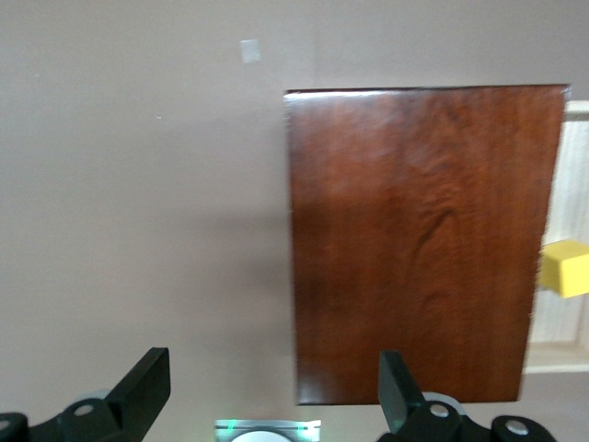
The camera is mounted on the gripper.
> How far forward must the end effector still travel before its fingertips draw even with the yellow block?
25.2 cm
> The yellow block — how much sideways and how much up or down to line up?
right by 32.5 cm and up by 0.1 cm
